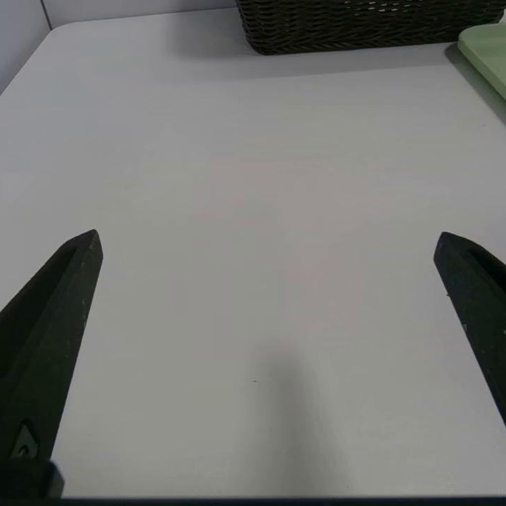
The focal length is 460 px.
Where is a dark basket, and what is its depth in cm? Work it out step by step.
Position in the image: (290, 25)
Opposite edges: (243, 27), (468, 27)
Size in the image = 468 − 243 = 225 px
True size ≈ 21.1 cm
Depth = focal length × true size / size in the image = 460 × 21.1 / 225 = 43.1 cm
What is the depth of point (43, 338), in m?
0.082
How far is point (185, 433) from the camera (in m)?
0.185
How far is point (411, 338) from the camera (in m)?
0.207
